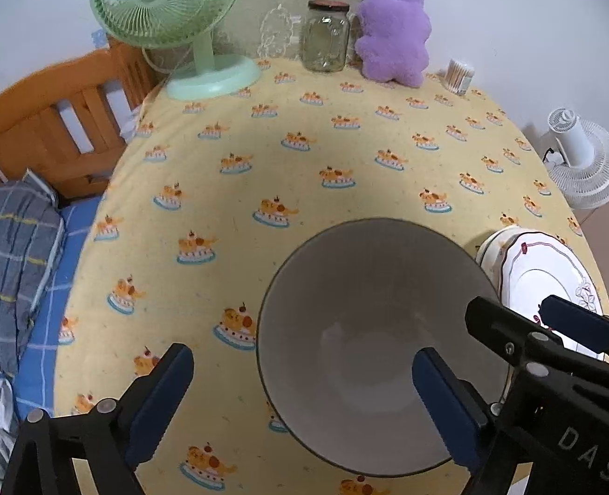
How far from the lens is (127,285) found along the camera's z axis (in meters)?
0.23

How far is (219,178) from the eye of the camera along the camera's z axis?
303 millimetres

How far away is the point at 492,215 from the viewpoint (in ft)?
0.99

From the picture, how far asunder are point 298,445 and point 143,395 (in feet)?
0.49

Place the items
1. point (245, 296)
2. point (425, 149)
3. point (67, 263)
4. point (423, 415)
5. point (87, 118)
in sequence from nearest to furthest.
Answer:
point (423, 415)
point (245, 296)
point (425, 149)
point (87, 118)
point (67, 263)

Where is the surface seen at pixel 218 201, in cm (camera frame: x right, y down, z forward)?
(-8.9, -4.8, 28.6)

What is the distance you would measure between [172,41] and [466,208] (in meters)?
0.45

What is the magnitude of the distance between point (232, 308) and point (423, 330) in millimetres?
149

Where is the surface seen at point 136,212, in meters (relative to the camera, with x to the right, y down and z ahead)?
(-0.182, -0.041, 0.273)

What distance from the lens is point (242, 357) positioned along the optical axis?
20.7 cm

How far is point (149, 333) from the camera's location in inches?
8.21

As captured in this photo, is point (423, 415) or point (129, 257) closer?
point (423, 415)

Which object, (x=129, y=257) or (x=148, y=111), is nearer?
(x=129, y=257)

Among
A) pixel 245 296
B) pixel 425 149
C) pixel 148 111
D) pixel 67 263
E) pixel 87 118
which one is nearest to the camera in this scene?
pixel 245 296

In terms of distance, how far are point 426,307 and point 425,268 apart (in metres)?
0.02

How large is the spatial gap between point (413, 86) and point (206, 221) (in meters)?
0.46

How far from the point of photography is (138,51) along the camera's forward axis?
0.40 m

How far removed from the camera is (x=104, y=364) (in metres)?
0.19

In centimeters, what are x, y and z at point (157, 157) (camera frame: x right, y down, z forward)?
(-18.6, -11.7, 31.9)

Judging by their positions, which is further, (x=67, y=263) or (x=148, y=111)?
(x=67, y=263)

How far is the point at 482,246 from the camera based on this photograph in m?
0.23

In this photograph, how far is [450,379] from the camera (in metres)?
0.08

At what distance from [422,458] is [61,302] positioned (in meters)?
0.77
